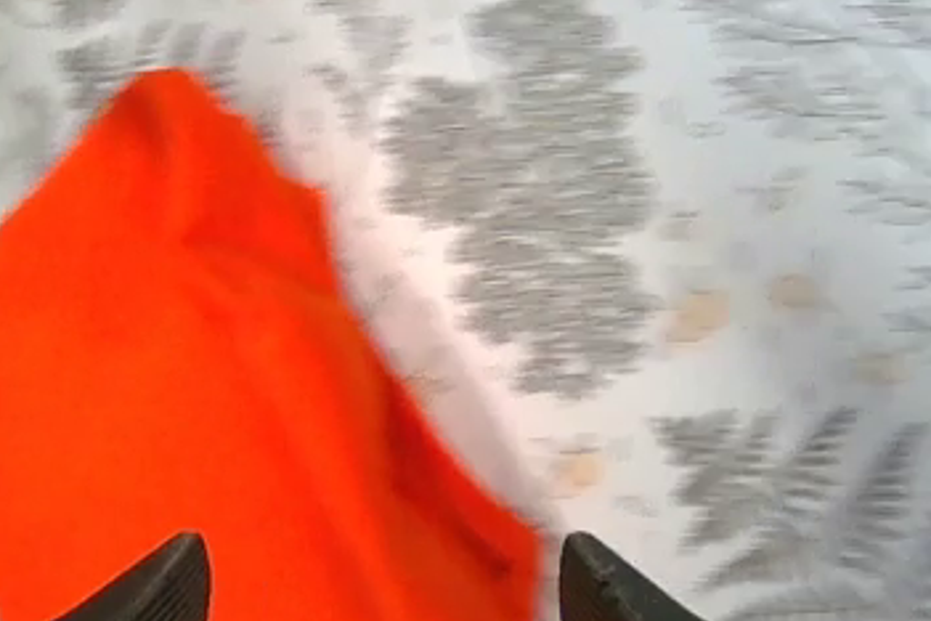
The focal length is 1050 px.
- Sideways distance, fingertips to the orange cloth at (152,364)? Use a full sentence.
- The side-to-side move that centers the gripper on the orange cloth is 7.8 centimeters left.
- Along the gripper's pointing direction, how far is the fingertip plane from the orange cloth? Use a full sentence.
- Depth-wise, along the approach, the orange cloth lies in front of the fingers by 15.5 centimeters.
